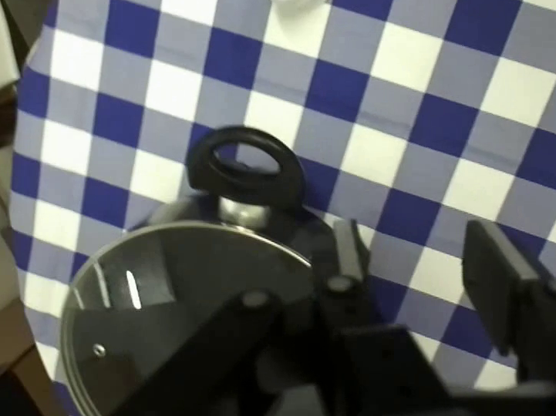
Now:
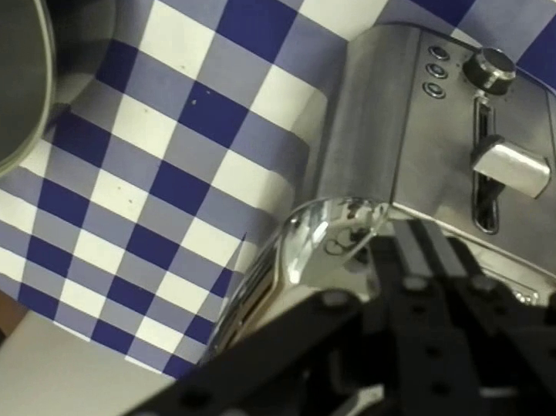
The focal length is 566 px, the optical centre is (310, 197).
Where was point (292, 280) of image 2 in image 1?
out of view
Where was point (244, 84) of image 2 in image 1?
[465, 376]
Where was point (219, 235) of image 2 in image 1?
out of view
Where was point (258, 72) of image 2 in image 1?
[477, 366]
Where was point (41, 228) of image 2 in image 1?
out of view
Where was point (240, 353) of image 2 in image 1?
on the gripper
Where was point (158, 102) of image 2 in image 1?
hidden
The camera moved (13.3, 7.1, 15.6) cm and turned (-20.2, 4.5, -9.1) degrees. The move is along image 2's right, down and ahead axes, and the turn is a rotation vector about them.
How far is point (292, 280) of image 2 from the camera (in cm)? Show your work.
Match in image 1: out of view, so can't triangulate
Estimated depth ≈ 23.2 cm
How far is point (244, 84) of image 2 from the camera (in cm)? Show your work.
Match in image 1: (465, 376)
Lens distortion: small
With the camera's turn undone = (465, 376) rotated by (20.2, -4.5, 9.1) degrees = (399, 187)
Disparity in x = 399 - 244 = 155 px
Pixels from centre = 399 - 310 = 89 px
Depth = (focal length · move right - pixels from centre · move ahead) / disparity = (566 · 13.3 - 89 · 15.6) / 155 = (7527.8 - 1388.4) / 155 = 6139.4 / 155 = 39.6 cm
